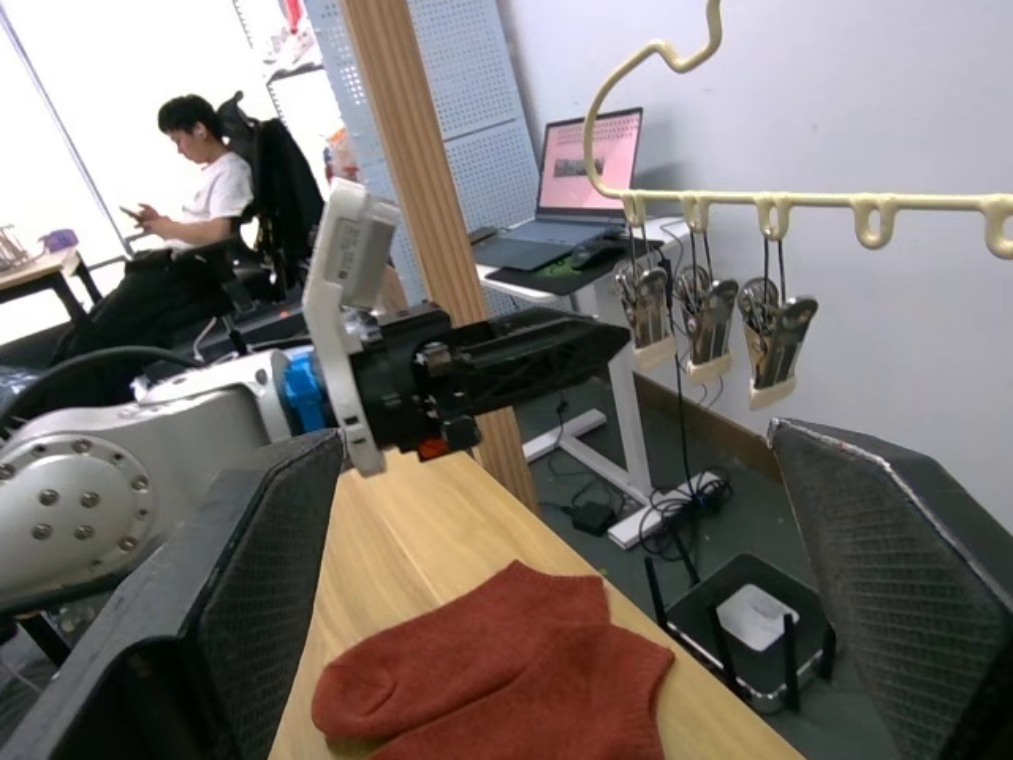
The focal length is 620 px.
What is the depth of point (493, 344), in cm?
24.8
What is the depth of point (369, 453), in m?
0.245
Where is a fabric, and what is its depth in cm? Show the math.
Pixel: (434, 664)
Opposite edges: (317, 724), (598, 577)
Apparent span = √((598 − 317)² + (724 − 577)²) = 317 px
Actual span ≈ 19.1 cm
Distance = focal length × actual span / apparent span = 620 × 19.1 / 317 = 37.4 cm
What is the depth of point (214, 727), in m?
0.064
